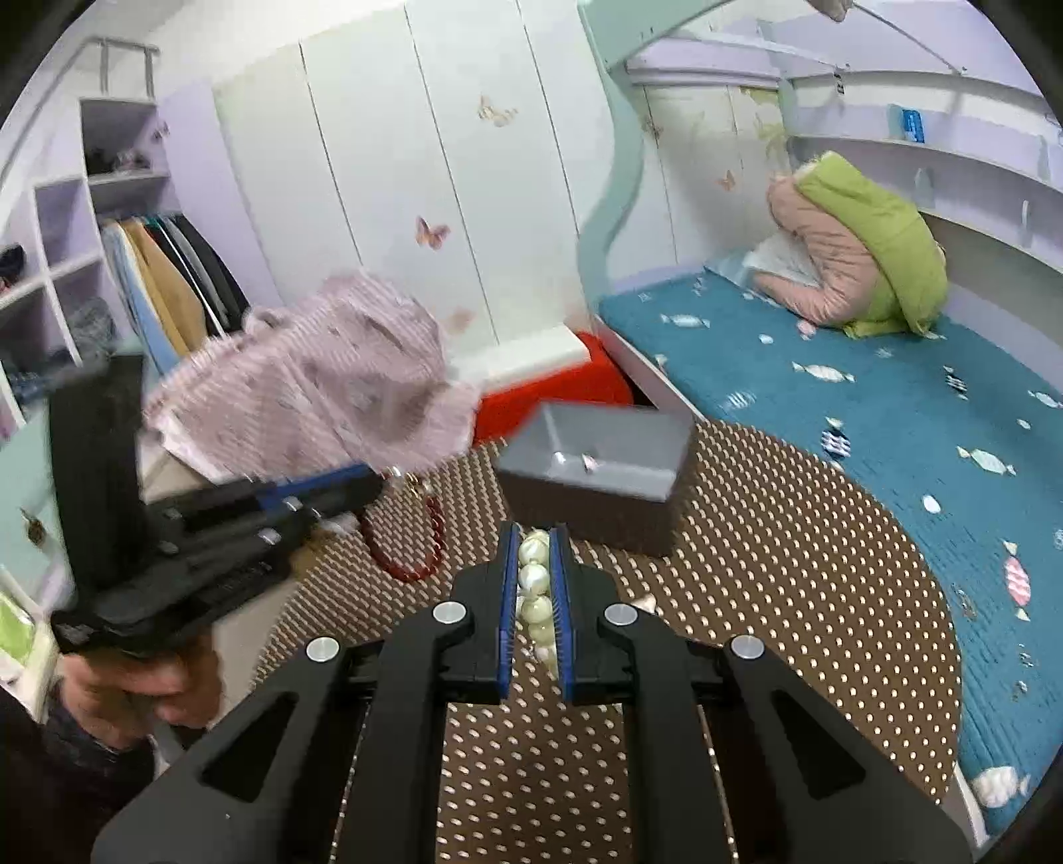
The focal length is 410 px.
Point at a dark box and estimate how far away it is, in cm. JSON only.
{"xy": [606, 472], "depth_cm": 37.7}
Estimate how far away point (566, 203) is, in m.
1.34
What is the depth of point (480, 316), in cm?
151.7
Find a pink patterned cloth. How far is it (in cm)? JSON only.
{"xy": [337, 379], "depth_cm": 85.8}
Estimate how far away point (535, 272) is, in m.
1.46
